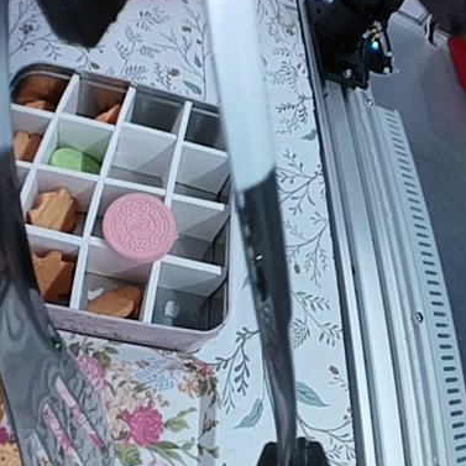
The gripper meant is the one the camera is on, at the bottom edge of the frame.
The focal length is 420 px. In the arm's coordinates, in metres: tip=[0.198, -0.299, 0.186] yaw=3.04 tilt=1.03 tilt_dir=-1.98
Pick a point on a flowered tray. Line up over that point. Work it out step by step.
Flowered tray: pixel (160, 396)
Where the gripper would land: (166, 455)
Error right in the image ≈ -0.007 m
Error up in the image ≈ 0.037 m
Image right, in the arm's axes = (cos(yaw), sin(yaw)) = (cos(3.04), sin(3.04)) = (-0.995, 0.101)
Image up, in the arm's axes = (-sin(yaw), cos(yaw)) = (-0.101, -0.995)
Move = error right × image right + error up × image up = -0.007 × (-0.995, 0.101) + 0.037 × (-0.101, -0.995) = (0.003, -0.038) m
New position = tip + move = (0.198, -0.299) + (0.003, -0.038) = (0.201, -0.337) m
Length of the move = √(0.003² + (-0.038)²) = 0.038 m
Lined up already (within 0.02 m)? 0.038 ≥ 0.02, so no
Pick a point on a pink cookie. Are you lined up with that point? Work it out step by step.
Pink cookie: pixel (140, 229)
Where the gripper would land: (166, 455)
Error right in the image ≈ -0.039 m
Error up in the image ≈ 0.124 m
Image right, in the arm's axes = (cos(yaw), sin(yaw)) = (cos(3.04), sin(3.04)) = (-0.995, 0.101)
Image up, in the arm's axes = (-sin(yaw), cos(yaw)) = (-0.101, -0.995)
Move = error right × image right + error up × image up = -0.039 × (-0.995, 0.101) + 0.124 × (-0.101, -0.995) = (0.026, -0.127) m
New position = tip + move = (0.198, -0.299) + (0.026, -0.127) = (0.224, -0.426) m
Length of the move = √(0.026² + (-0.127)²) = 0.130 m
Lined up (within 0.02 m)? 0.130 ≥ 0.02, so no
